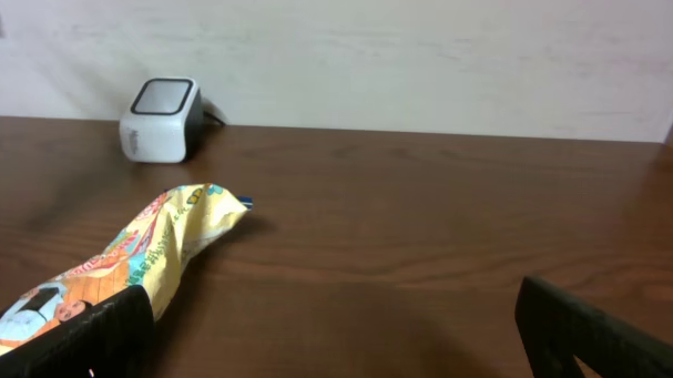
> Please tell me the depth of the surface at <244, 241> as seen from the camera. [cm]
approx. 36.2 cm
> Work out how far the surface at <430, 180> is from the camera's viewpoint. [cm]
approx. 47.6 cm
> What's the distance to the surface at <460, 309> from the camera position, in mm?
approx. 301 mm
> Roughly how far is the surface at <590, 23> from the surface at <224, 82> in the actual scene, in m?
approx. 0.547 m
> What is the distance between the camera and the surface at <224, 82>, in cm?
approx. 56.9 cm
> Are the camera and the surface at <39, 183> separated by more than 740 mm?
no
